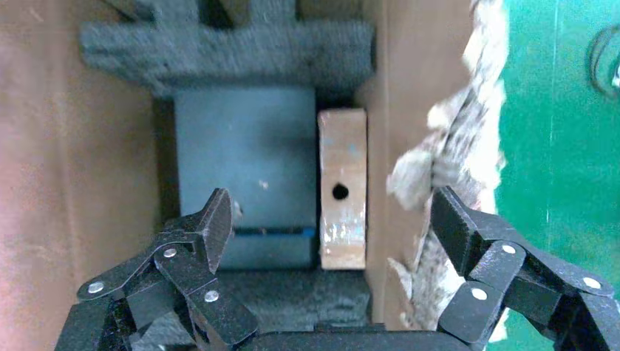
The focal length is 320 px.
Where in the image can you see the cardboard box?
(341, 188)

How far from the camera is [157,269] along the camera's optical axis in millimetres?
98

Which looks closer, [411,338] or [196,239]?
[411,338]

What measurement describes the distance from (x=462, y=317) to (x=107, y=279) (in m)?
0.094

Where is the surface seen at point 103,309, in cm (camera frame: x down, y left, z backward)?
(3.3, 5.1, -7.9)

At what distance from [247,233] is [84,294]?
25.1cm

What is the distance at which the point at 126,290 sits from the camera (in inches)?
3.49

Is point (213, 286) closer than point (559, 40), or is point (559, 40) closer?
point (213, 286)

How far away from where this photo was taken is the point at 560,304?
9.0 cm

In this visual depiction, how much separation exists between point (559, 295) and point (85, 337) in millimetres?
121

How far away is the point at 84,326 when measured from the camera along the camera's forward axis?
7.4 cm

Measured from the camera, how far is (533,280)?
93mm

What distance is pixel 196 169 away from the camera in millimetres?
321

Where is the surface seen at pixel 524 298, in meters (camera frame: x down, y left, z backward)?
(0.037, -0.064, -0.095)

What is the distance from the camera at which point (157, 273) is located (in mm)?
97

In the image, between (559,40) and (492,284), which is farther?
(559,40)

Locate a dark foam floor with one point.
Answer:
(292, 298)

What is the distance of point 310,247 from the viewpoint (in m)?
0.337

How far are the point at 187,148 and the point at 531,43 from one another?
34.4 centimetres
